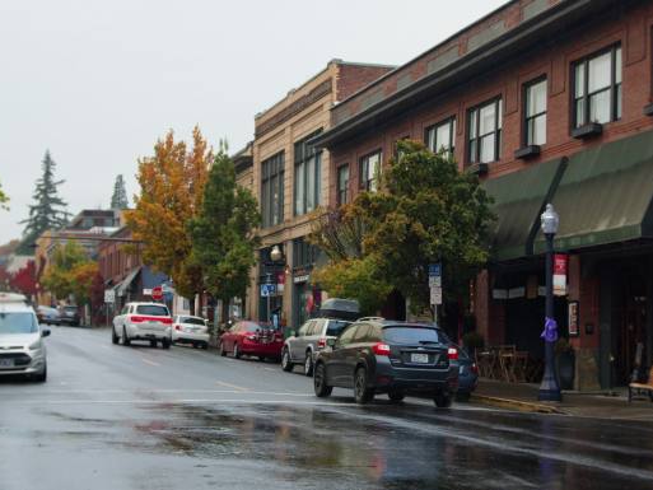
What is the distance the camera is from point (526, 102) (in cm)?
3233

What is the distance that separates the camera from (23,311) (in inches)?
1105

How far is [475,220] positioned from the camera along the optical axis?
30808 mm

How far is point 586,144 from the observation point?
28.6 metres

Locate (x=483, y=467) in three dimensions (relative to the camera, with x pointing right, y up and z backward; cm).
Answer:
(170, -242, -1237)

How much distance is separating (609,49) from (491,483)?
19.1 m

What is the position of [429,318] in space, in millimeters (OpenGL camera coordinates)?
(3489, -2499, -38479)

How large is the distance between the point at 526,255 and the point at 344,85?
72.8 feet

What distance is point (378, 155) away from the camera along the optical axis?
4341 cm

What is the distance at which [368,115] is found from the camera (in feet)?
138

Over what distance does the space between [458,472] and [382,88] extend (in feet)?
107

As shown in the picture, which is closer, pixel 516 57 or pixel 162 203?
pixel 516 57

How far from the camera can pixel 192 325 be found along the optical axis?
5058 cm

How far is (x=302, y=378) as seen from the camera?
3237 cm

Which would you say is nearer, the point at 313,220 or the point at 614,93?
the point at 614,93

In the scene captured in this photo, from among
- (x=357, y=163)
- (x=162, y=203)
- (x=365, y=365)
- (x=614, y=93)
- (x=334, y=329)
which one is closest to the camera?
(x=365, y=365)

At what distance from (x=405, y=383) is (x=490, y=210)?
11.8m

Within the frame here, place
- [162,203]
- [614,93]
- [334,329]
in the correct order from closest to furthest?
[614,93] < [334,329] < [162,203]

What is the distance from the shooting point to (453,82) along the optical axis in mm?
35949

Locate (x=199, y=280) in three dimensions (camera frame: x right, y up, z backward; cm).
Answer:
(-697, -195, -6223)

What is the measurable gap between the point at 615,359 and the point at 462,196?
5.89 metres

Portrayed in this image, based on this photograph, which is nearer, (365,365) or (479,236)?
(365,365)

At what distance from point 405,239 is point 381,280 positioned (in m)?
3.12
